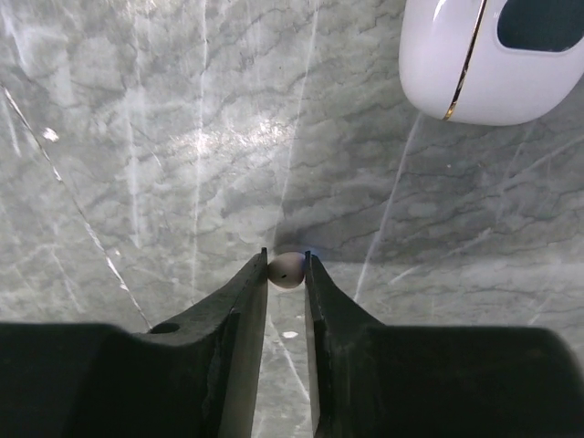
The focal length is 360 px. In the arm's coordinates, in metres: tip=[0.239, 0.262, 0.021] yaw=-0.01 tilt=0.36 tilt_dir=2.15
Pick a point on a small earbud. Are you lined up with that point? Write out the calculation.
Small earbud: at (287, 267)
Where the gripper would land: (285, 261)
Error right in the picture: about 0.002 m
Error up in the picture: about -0.002 m
Picture right, in the arm's axes = (cos(yaw), sin(yaw)) = (cos(-0.01), sin(-0.01)) = (1.000, -0.010)
Picture up, in the arm's axes = (-sin(yaw), cos(yaw)) = (0.010, 1.000)
Move = error right * picture right + error up * picture up = 0.002 * (1.000, -0.010) + (-0.002) * (0.010, 1.000) = (0.002, -0.002) m
Goal = tip + move = (0.239, 0.262) + (0.002, -0.002) = (0.241, 0.260) m
Distance to move = sqrt(0.002^2 + (-0.002)^2) = 0.003 m
Lined up (within 0.02 m)? 0.003 < 0.02, so yes
